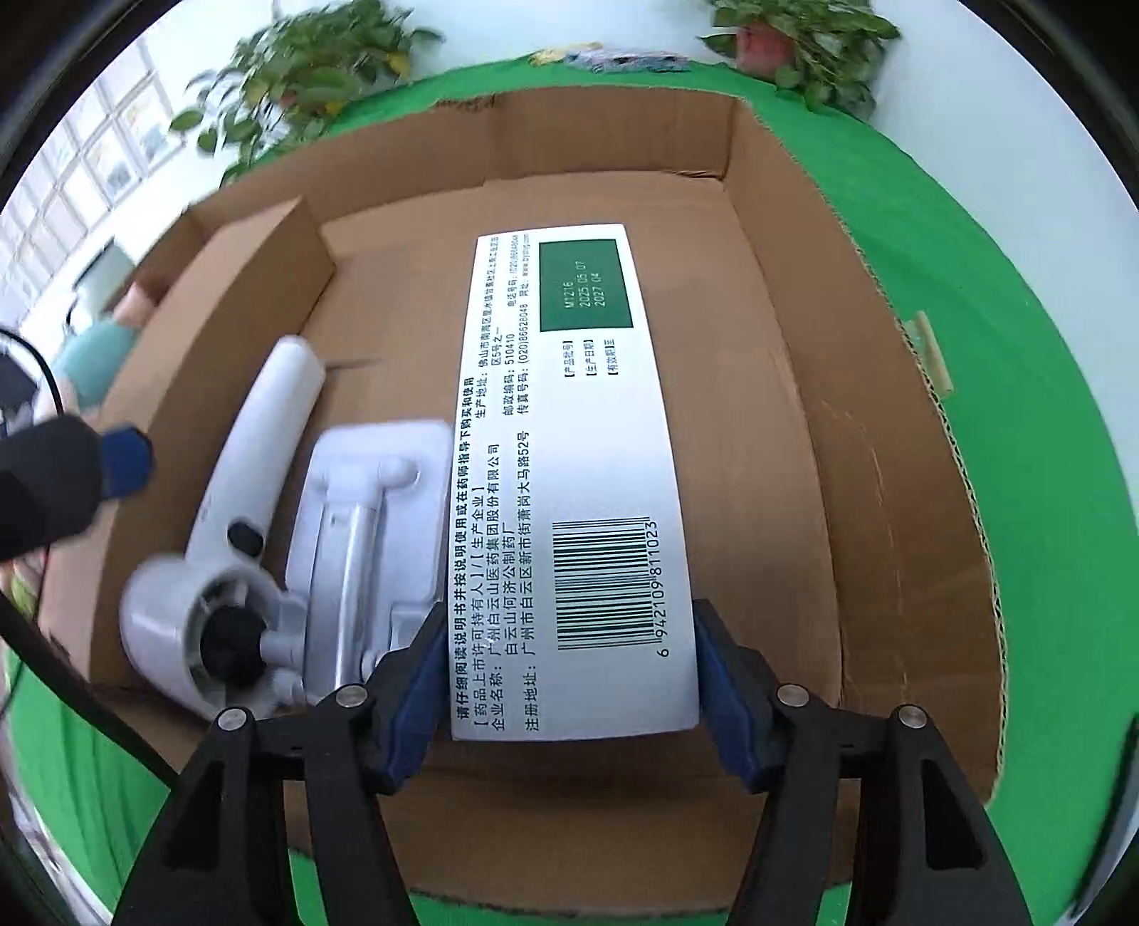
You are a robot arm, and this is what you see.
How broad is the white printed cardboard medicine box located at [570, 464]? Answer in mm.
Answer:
about 65 mm
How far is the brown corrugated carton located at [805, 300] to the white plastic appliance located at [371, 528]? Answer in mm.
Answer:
about 198 mm
